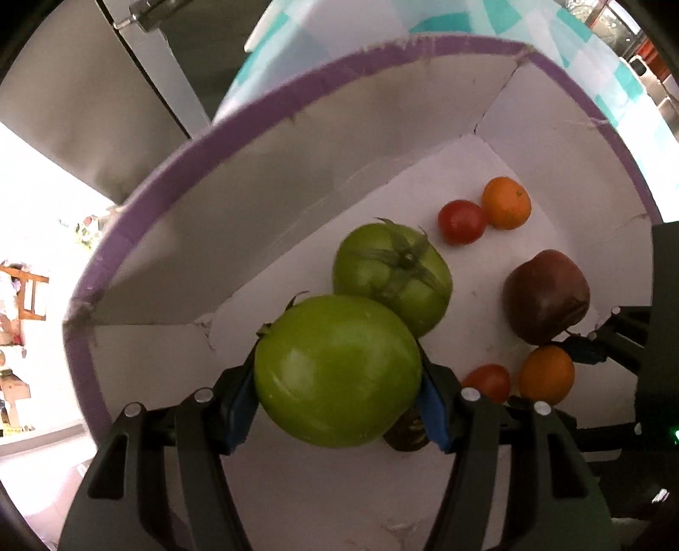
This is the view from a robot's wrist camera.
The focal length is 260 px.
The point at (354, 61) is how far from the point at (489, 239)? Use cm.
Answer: They're about 16.2 centimetres apart.
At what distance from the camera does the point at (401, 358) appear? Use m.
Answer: The camera is 0.082 metres from the point at (401, 358).
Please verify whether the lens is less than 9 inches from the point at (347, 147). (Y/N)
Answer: Y
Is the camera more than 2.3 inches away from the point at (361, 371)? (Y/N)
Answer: Y
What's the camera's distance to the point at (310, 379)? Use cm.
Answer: About 7.3 centimetres from the camera.
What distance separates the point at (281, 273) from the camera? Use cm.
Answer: Somewhere near 17.5 centimetres.
